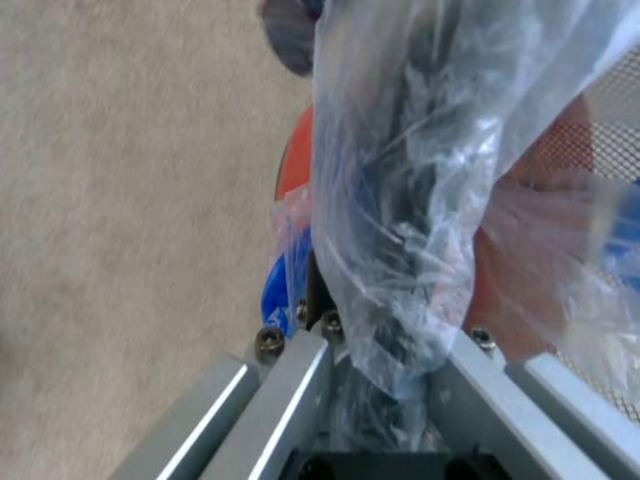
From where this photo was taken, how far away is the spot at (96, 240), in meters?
0.373

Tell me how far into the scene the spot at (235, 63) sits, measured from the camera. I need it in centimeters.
43.2

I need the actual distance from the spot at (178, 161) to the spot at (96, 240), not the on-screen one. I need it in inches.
4.5

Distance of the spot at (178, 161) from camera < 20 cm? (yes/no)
No

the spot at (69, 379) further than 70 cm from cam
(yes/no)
No

